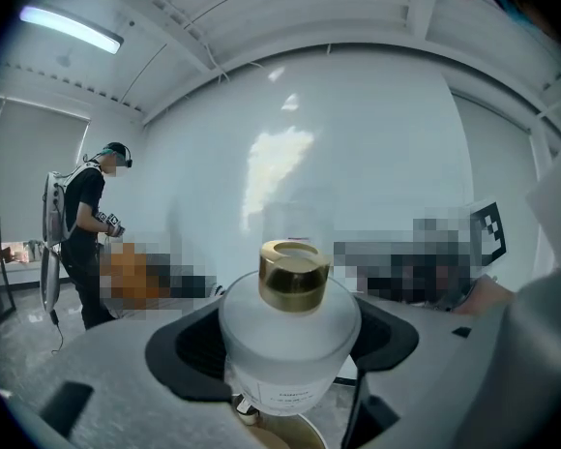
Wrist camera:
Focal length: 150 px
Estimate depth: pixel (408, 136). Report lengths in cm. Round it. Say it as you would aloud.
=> sixty-two centimetres
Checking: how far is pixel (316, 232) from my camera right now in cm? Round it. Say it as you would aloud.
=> eighty-five centimetres
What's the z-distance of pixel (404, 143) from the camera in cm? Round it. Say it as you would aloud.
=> sixty-four centimetres
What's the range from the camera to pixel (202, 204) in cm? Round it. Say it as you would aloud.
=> one hundred twenty centimetres
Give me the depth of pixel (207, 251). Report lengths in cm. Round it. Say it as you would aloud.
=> one hundred eighteen centimetres
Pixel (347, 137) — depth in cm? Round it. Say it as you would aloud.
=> seventy-seven centimetres
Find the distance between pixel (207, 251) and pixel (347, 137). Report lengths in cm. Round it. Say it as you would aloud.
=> one hundred thirty-six centimetres
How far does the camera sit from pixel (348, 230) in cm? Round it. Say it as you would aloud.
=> seventy-eight centimetres
